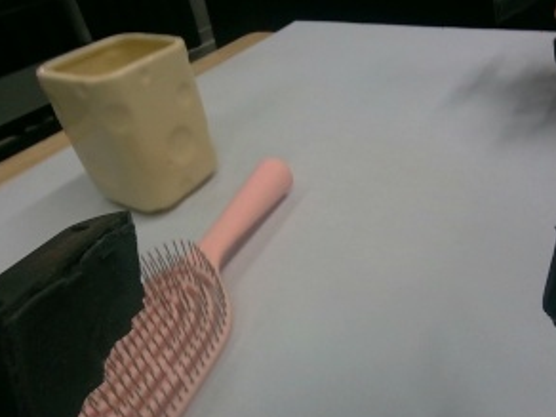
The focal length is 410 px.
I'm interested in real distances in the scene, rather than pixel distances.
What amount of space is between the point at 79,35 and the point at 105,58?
5.321 feet

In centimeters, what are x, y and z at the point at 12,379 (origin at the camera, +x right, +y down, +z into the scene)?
(-3.6, 2.3, 5.8)

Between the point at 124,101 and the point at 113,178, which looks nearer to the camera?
the point at 124,101

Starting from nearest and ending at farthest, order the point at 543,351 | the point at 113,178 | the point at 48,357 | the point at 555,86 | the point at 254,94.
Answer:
the point at 48,357 → the point at 543,351 → the point at 113,178 → the point at 555,86 → the point at 254,94

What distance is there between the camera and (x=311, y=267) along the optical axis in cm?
26.0

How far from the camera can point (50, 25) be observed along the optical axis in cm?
166.5

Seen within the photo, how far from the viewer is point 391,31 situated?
1.929 ft

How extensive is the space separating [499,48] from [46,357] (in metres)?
0.559

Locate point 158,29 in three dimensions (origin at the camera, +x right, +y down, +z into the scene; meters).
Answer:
(-0.662, -1.001, 2.360)

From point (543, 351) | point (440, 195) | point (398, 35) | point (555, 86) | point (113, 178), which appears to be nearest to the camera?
point (543, 351)

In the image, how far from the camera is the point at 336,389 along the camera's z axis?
19.7 centimetres

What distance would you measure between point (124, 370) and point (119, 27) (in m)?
2.316

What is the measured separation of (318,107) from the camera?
436mm

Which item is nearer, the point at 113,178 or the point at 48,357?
the point at 48,357

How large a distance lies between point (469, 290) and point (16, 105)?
5.873ft

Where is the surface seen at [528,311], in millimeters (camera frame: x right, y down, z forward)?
(133, 55, 211)

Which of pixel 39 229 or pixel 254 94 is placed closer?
pixel 39 229

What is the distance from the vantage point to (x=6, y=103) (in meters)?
1.571

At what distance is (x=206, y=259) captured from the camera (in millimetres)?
249

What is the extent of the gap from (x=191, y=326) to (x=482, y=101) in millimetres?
340

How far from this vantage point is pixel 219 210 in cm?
32.3

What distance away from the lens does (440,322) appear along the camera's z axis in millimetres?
214

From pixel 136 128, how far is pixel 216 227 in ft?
0.284
